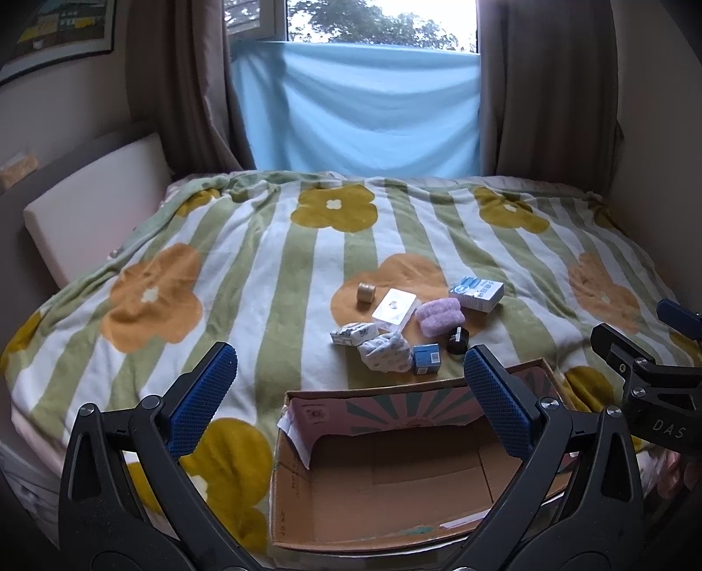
> What's the depth to point [509, 226]? Reply in plain English.
I'd say 27.3 inches.
> What's the depth to point [170, 395]? Reply in plain English.
I'd say 2.7 inches.
> What's the depth to point [231, 287]? Reply in plain English.
I'd say 21.7 inches.
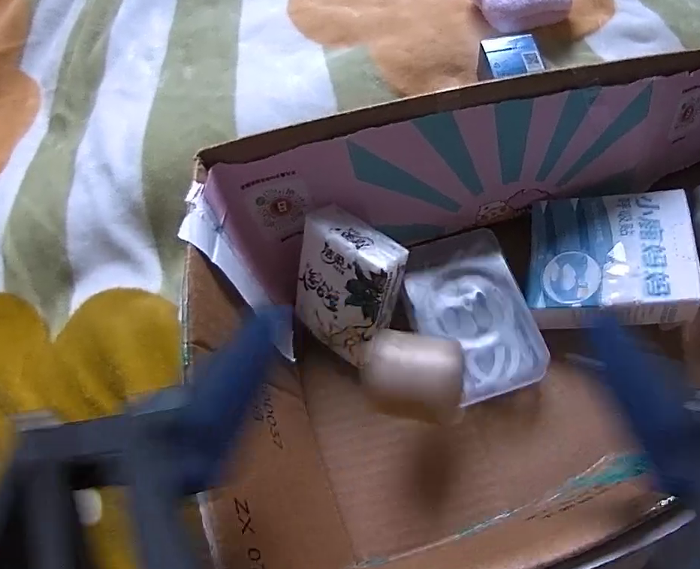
> What's the depth to point [252, 207]? Reply in plain English.
I'd say 8.3 inches.
> What's the depth to point [602, 151]? Reply in plain English.
I'd say 8.5 inches.
> What's the depth to point [212, 40]? Reply in plain English.
I'd say 13.9 inches.
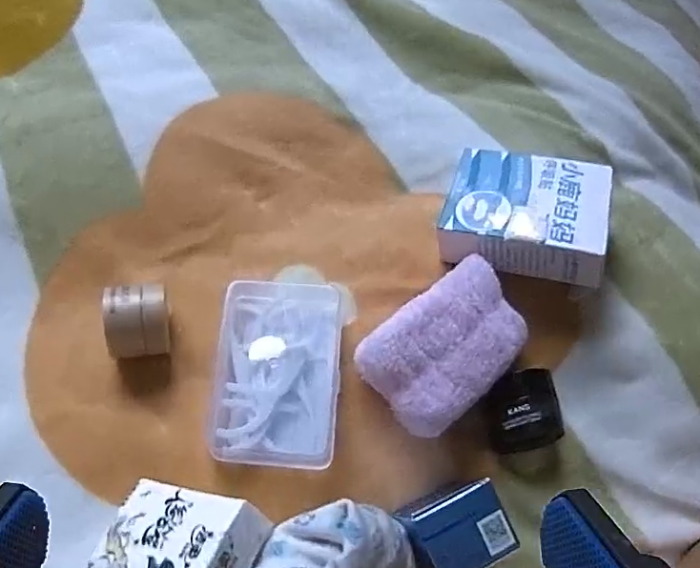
> What's the depth to point [199, 388]? Reply in plain English.
I'd say 10.6 inches.
> What's the depth to point [648, 82]? Reply in plain English.
I'd say 16.5 inches.
> What's the depth to point [367, 279]? Reply in plain English.
I'd say 12.5 inches.
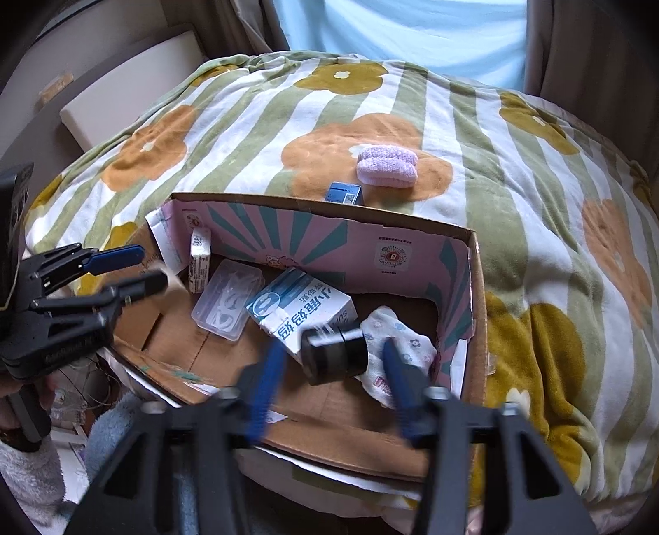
> What's the depth to point [153, 428]? Reply in plain English.
I'd say 2.2 inches.
> What's the depth to point [363, 453]? Reply in plain English.
I'd say 4.0 inches.
> What's the depth to point [349, 384]? Reply in plain English.
I'd say 7.9 inches.
